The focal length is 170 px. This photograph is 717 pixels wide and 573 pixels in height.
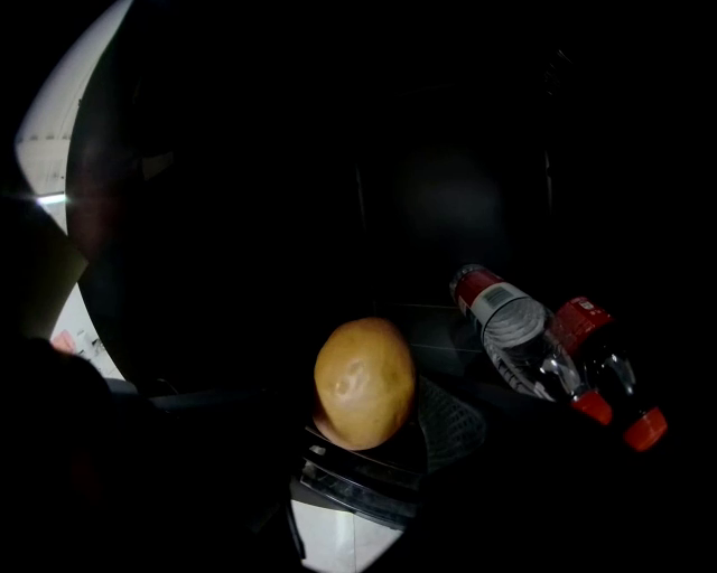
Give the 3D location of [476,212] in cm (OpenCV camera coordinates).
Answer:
(17.2, -11.4, 21.1)

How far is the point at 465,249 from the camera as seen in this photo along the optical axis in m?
0.24

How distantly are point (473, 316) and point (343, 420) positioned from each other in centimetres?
15.5

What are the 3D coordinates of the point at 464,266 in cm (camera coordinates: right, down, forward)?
(15.8, -3.3, 23.5)

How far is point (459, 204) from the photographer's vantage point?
0.22 metres

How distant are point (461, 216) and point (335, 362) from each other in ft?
0.86

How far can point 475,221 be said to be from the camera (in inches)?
8.53

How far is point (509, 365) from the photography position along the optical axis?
0.337 feet

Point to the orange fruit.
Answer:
(364, 384)

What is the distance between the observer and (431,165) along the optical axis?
0.22m

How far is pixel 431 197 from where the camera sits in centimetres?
23.5

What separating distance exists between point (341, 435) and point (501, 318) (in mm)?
152

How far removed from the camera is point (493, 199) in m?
0.19

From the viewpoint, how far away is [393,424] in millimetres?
75

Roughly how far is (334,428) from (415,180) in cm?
31.2
